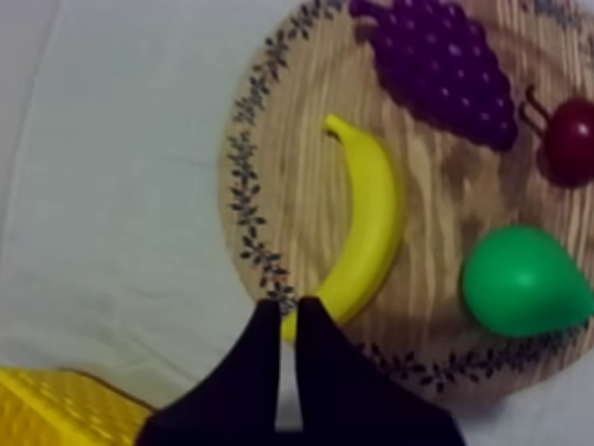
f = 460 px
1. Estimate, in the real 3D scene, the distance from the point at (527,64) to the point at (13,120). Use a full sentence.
The distance separating the point at (527,64) and the point at (13,120) is roughly 0.533 m.
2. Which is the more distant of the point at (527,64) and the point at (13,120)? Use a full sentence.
Between the point at (527,64) and the point at (13,120), the object deeper in the scene is the point at (13,120).
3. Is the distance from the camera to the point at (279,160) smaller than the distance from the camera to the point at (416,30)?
no
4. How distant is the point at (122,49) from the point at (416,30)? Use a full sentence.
Going straight from the point at (416,30) to the point at (122,49) covers 0.299 m.
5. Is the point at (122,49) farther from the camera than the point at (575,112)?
yes
